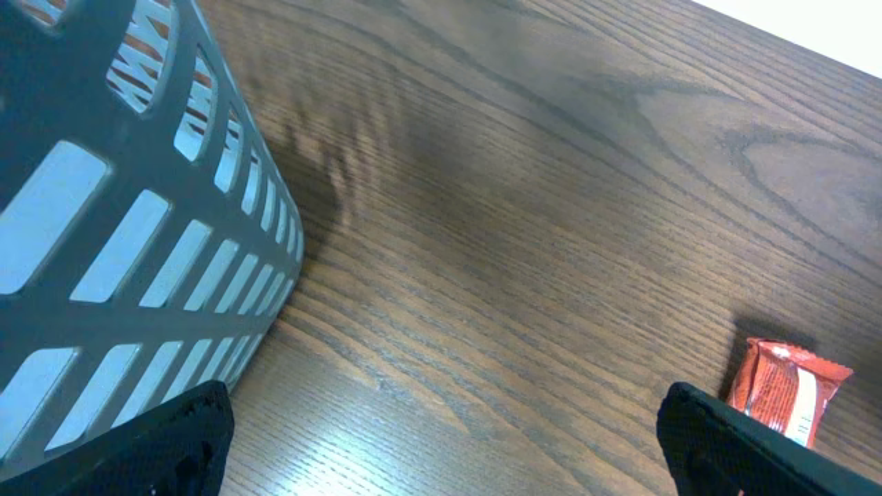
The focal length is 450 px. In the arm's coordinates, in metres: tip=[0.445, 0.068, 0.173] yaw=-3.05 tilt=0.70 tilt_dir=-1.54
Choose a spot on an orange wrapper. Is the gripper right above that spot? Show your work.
Orange wrapper: pixel (788, 380)
Going straight down, the gripper lands at: (423, 378)
Gap right in the image ≈ 0.200 m
Gap up in the image ≈ 0.002 m
Image right, in the arm's axes = (cos(yaw), sin(yaw)) = (cos(-3.05), sin(-3.05)) = (-0.996, -0.091)
Image up, in the arm's axes = (-sin(yaw), cos(yaw)) = (0.091, -0.996)
Move = gap right × image right + gap up × image up = 0.200 × (-0.996, -0.091) + 0.002 × (0.091, -0.996) = (-0.199, -0.020) m
Goal = tip + move = (0.445, 0.068) + (-0.199, -0.020) = (0.246, 0.048) m
Distance to move = √((-0.199)² + (-0.020)²) = 0.200 m
Lined up (within 0.02 m)? 0.200 ≥ 0.02, so no
